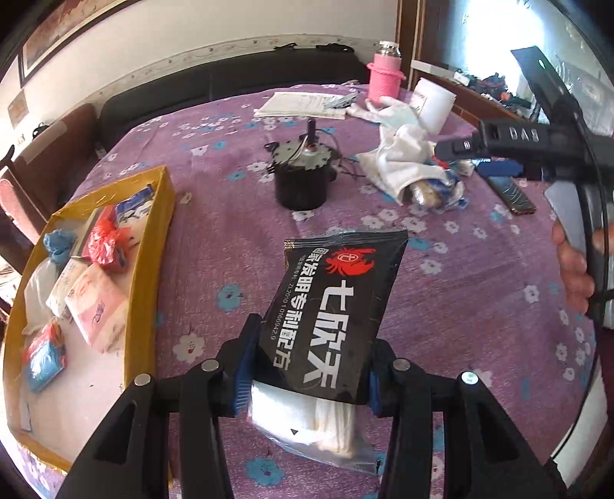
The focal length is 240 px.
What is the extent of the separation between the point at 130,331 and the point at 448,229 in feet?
0.967

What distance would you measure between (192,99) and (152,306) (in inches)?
57.33

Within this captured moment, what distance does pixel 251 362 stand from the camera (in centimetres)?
9.0

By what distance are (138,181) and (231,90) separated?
1.271 meters

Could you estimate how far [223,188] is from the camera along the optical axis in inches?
10.26

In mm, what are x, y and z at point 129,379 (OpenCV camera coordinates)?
(-101, 70, 93)

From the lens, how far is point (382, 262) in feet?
0.345

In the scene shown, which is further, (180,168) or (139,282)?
(180,168)

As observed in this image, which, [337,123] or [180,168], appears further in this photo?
[337,123]

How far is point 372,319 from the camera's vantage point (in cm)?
8.7

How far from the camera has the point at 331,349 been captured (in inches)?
3.35

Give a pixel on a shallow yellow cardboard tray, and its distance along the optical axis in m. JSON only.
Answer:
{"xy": [147, 276], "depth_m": 0.153}

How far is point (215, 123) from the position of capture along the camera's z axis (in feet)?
1.365

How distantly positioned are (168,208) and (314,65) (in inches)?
57.57

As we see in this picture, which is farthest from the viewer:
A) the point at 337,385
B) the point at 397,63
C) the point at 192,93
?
the point at 192,93

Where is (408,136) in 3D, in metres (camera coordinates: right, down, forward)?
(0.118, -0.139, 0.227)

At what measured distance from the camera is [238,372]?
7.4 cm

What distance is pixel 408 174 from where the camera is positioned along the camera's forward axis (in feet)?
0.723
